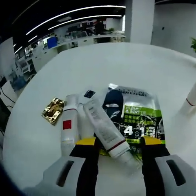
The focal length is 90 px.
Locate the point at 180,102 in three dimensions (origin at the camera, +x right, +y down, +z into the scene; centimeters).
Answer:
(20.2, 1.0, 14.1)

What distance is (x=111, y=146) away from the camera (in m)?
0.091

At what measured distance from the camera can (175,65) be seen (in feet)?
1.004

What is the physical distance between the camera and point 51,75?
13.37 inches

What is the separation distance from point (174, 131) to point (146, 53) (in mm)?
525

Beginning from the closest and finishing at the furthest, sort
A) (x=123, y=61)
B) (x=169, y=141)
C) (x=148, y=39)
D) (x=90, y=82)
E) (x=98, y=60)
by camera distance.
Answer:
(x=169, y=141)
(x=90, y=82)
(x=123, y=61)
(x=98, y=60)
(x=148, y=39)

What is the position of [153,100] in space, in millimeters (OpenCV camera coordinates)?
(119, 4, 161)

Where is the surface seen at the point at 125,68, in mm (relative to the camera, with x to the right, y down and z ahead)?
(95, -104, 281)

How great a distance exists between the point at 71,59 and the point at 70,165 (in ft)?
1.654

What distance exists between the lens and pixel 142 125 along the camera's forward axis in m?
0.125

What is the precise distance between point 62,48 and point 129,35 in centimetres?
214.2

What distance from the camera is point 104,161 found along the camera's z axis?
0.099 metres

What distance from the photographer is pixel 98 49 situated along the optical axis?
53.5 cm

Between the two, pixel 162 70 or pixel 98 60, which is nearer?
pixel 162 70

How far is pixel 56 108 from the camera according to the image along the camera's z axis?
7.45 inches

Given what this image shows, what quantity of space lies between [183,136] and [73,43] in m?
5.356

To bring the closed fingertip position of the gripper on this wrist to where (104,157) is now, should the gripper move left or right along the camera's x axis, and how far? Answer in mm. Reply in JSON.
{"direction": "left", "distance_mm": 21}

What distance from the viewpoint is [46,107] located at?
0.199m

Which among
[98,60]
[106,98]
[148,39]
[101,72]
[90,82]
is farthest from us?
[148,39]

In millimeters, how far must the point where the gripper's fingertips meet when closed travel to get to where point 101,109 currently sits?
43

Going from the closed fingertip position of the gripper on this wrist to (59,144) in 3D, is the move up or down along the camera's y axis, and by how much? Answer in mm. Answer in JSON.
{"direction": "down", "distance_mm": 26}

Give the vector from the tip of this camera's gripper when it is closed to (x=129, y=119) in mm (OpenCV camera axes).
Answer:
(29, -16, 18)

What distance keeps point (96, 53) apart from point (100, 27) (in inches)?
141.36

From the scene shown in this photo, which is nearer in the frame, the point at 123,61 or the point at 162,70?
the point at 162,70

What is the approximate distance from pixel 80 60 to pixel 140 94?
349mm

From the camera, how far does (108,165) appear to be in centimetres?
9.5

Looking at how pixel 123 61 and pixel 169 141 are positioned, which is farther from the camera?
pixel 123 61
